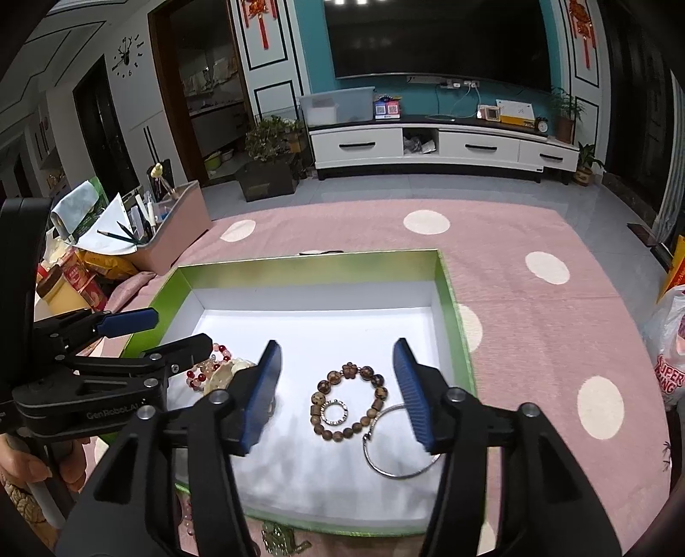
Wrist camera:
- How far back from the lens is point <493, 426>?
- 0.063 m
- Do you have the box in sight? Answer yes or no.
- Yes
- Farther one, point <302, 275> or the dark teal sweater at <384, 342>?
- The camera can't see the dark teal sweater from here.
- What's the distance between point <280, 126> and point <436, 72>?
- 1.185 m
